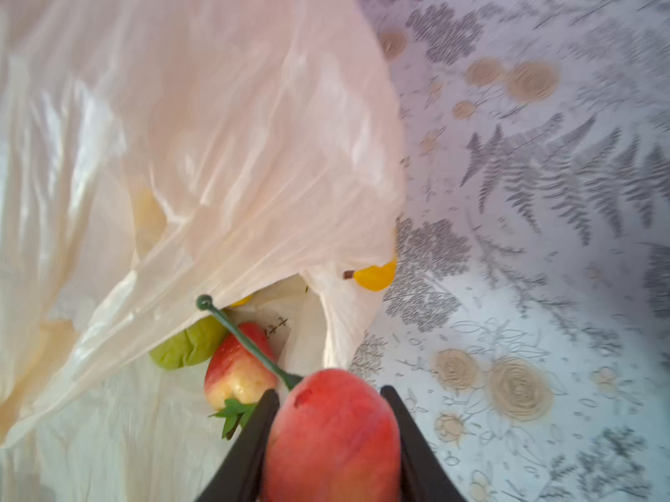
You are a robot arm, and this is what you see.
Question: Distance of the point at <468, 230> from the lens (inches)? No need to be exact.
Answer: 9 in.

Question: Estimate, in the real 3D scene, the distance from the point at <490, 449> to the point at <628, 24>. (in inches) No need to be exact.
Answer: 13 in.

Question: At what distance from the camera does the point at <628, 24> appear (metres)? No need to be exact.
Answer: 0.23 m.

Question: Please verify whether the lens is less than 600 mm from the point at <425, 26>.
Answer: Yes.

